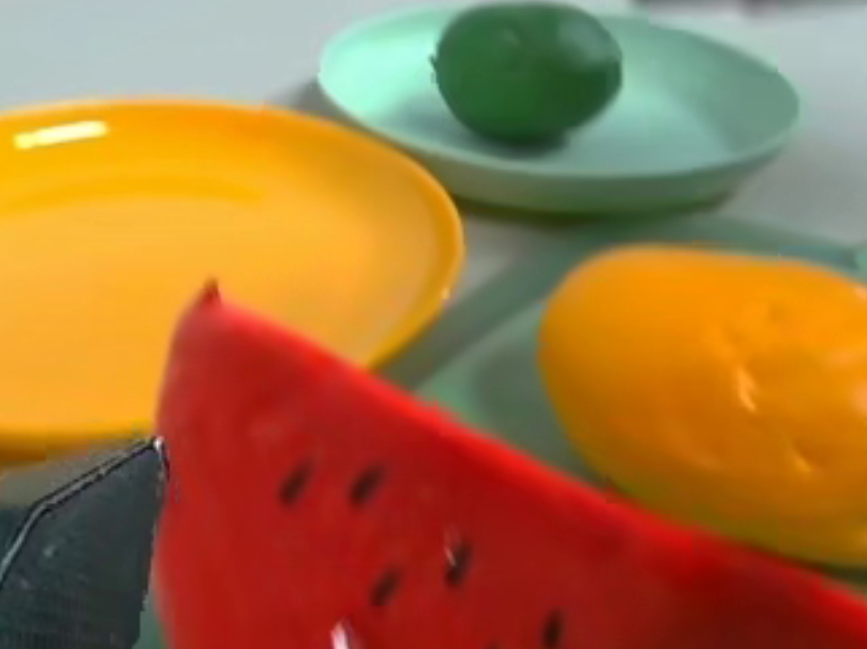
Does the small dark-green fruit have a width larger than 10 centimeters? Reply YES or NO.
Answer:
NO
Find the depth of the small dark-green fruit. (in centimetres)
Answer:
around 38.2 centimeters
